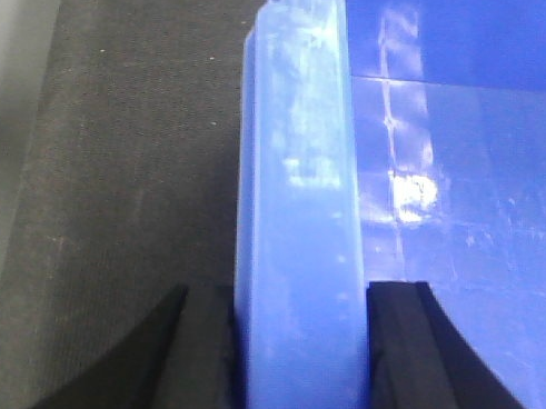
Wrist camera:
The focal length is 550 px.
Depth to point [73, 299], please. In cm, please.
approximately 29.7 cm
Which one's nearer, point [327, 226] or point [18, 208]?
point [327, 226]
Which has the lower depth value, point [374, 192] or point [306, 371]?
point [306, 371]
I want to know how far point [73, 299] is from point [284, 163]. In cm, please.
approximately 23.1 cm
